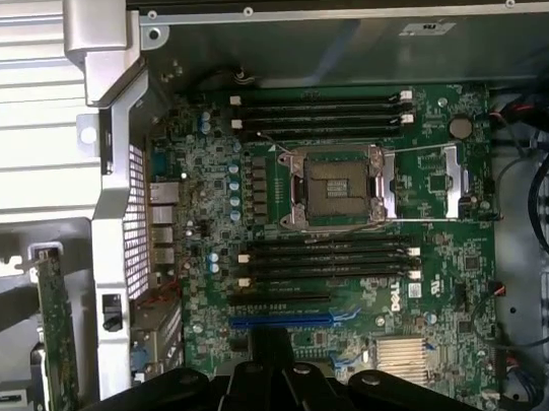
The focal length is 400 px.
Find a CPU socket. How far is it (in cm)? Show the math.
Pixel: (338, 183)
Endpoints: (290, 189), (389, 186)
Apparent span = √((389 − 290)² + (189 − 186)²) = 99 px
Actual span ≈ 8.6 cm
Distance from the camera = focal length × actual span / apparent span = 400 × 8.6 / 99 = 34.7 cm
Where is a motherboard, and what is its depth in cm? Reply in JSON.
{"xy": [325, 213], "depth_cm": 35.5}
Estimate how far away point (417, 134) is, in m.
0.35
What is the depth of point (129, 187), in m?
0.22
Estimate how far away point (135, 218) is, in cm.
28.4
